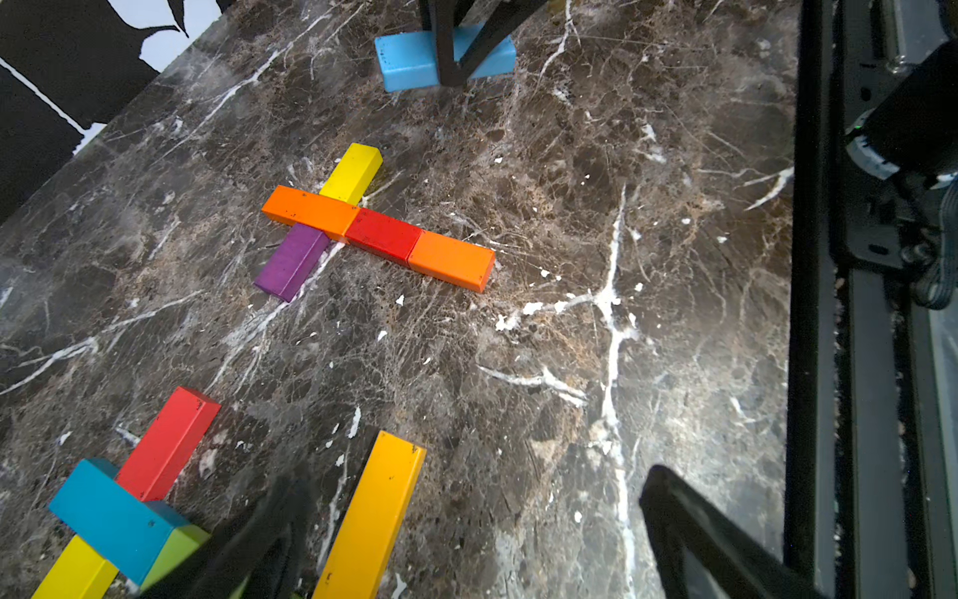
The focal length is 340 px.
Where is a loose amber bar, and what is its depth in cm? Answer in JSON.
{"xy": [371, 514], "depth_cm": 18.9}
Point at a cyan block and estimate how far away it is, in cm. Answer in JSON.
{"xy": [111, 519], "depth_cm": 20.4}
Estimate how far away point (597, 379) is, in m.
0.217
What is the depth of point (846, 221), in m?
0.230
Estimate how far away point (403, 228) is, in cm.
26.8
